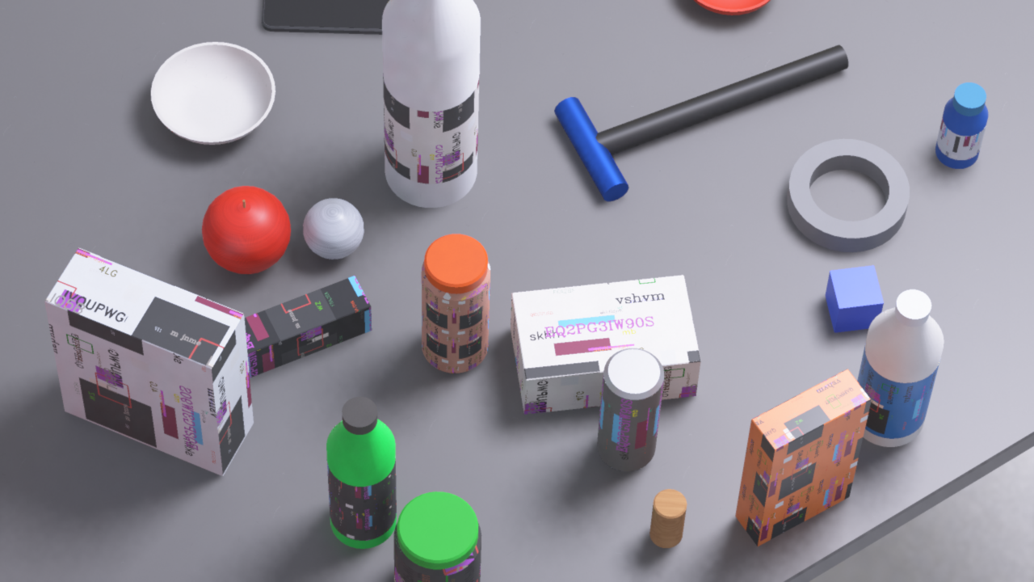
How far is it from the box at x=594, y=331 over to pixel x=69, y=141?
Roughly 0.56 metres.
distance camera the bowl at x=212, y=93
Maybe 3.11 metres.
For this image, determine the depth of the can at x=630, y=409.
Somewhere near 2.81 metres.
